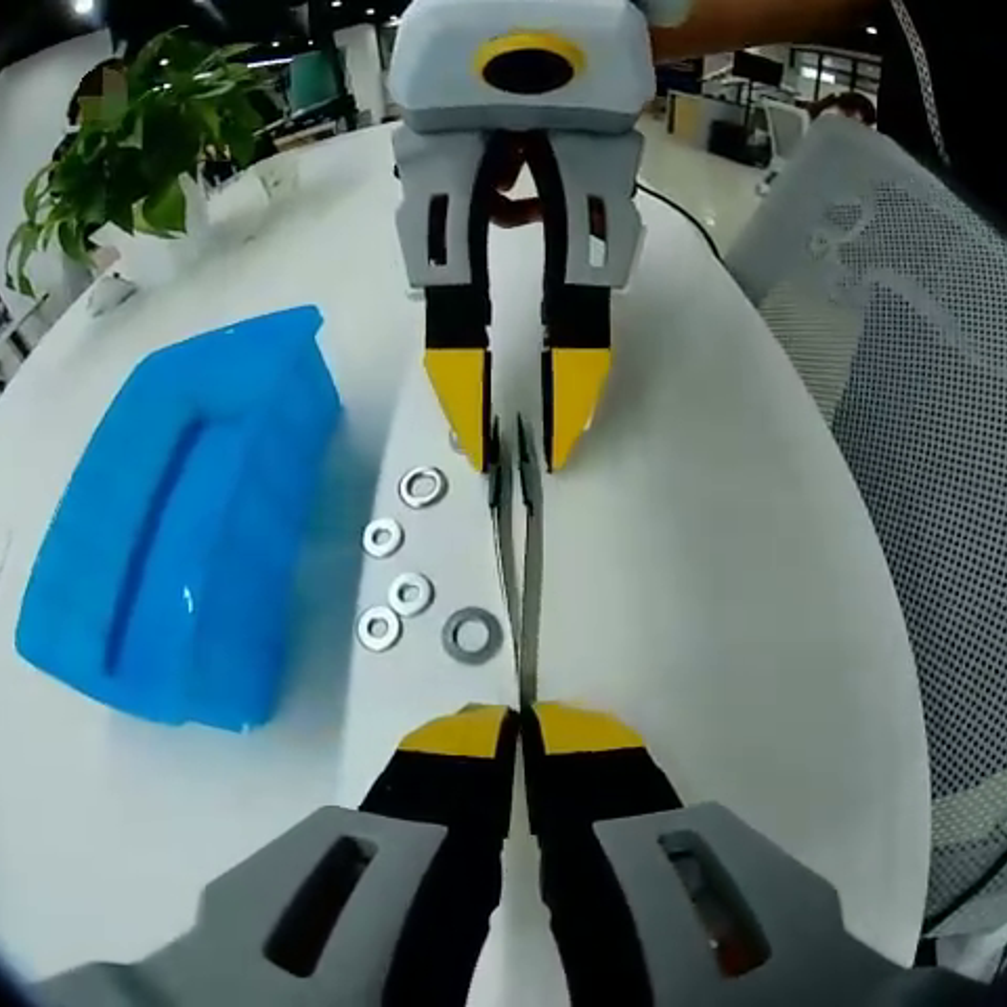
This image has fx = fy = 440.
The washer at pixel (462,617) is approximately 1.9 cm in width.
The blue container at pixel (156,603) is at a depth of 14.2 cm.
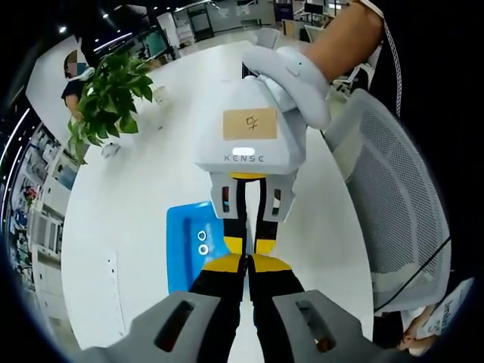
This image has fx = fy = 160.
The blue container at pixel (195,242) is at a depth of 28.0 cm.
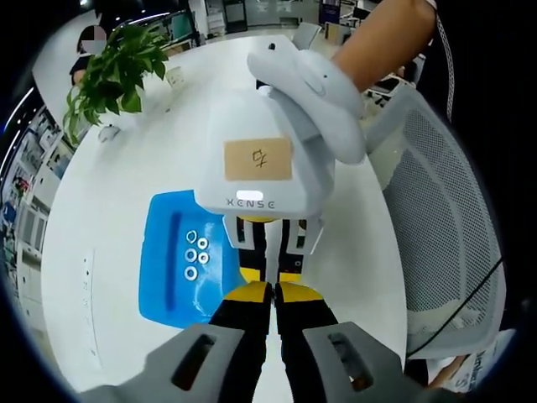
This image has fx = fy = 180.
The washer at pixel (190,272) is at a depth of 20.9 cm.
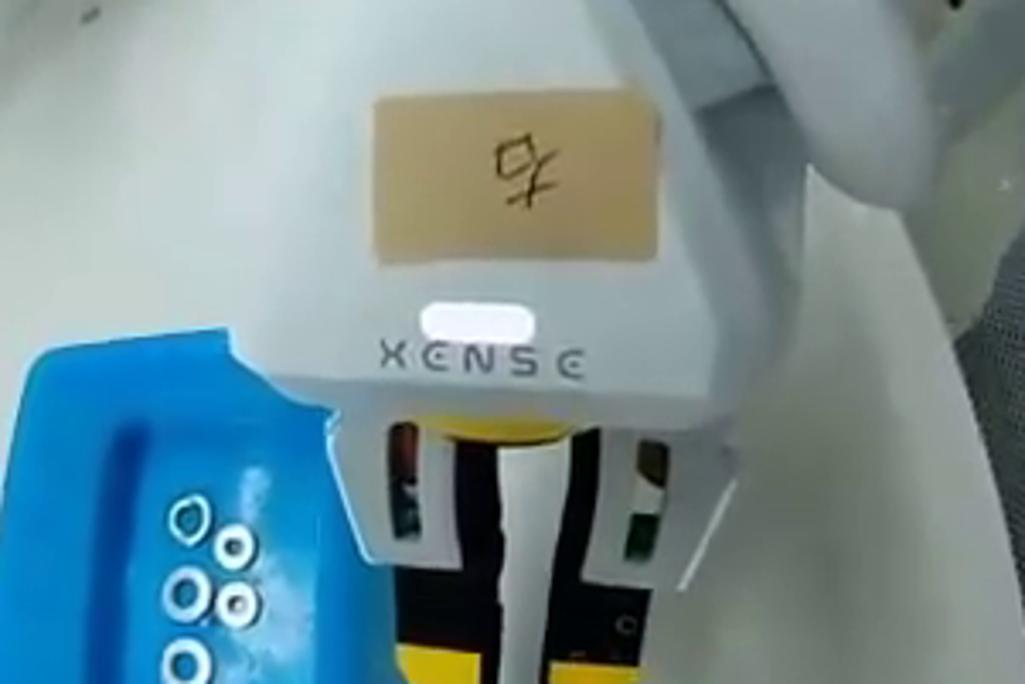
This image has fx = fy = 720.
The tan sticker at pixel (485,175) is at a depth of 6.1 cm.
